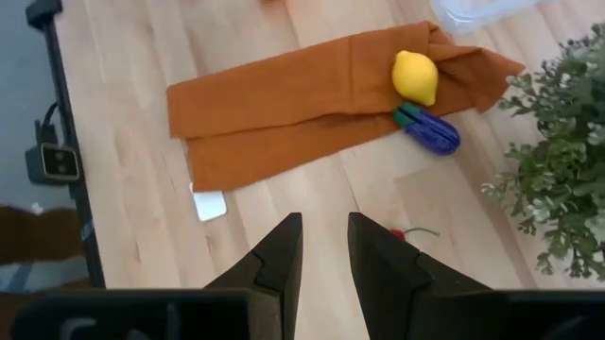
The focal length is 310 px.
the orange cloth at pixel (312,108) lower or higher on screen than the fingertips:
higher
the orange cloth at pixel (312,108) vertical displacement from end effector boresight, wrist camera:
0.002 metres up
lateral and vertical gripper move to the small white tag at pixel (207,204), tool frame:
0.123 metres left / 0.109 metres down
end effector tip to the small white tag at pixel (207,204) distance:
0.288 metres
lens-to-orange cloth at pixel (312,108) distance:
0.354 metres
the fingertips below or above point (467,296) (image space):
above
